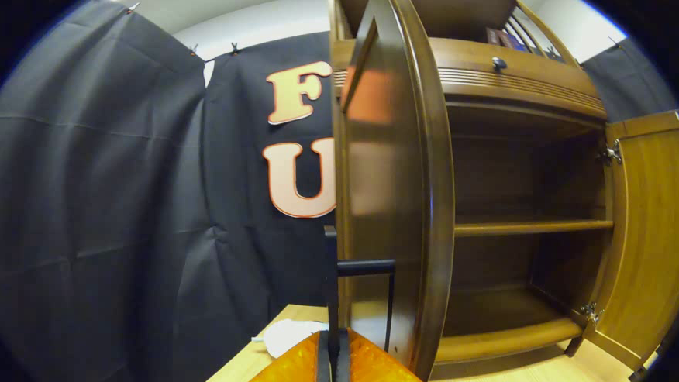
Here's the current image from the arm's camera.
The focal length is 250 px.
- nearer the camera, pixel [183, 53] or pixel [129, 252]: pixel [129, 252]
- estimated depth of pixel [204, 299]: 0.780 m
- nearer to lens (pixel [371, 356] / pixel [134, 252]): pixel [371, 356]
- distance camera to pixel [270, 150]: 0.935 m
- pixel [504, 189] distance from viewpoint: 0.622 m
